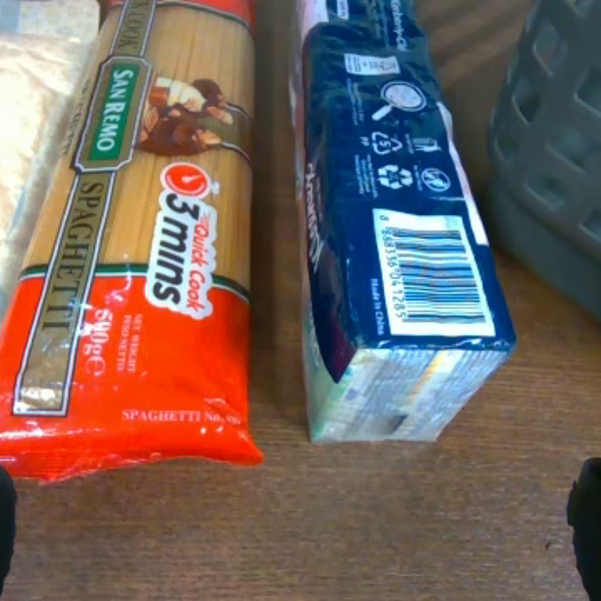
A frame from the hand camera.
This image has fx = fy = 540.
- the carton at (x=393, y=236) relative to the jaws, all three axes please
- 2.6cm right / 1.7cm up / 8.8cm forward
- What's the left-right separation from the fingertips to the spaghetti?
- 6.5cm left
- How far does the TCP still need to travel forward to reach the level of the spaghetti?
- 11.9cm
